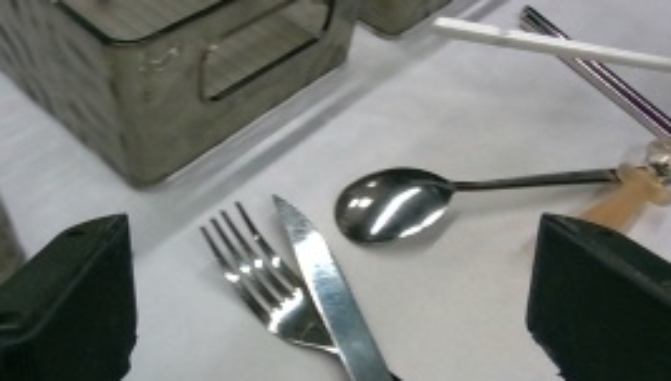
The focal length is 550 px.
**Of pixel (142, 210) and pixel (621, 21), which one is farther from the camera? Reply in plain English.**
Pixel (621, 21) is the farther one.

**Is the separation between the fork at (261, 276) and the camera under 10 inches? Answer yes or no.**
Yes

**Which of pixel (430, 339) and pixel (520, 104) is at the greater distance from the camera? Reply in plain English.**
Farther: pixel (520, 104)

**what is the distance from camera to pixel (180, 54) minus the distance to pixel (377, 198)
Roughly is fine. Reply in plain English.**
Looks like -2 inches.

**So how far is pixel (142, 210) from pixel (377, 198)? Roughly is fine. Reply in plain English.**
~4 inches

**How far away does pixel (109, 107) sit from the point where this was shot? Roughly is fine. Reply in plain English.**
It's 8 inches away.

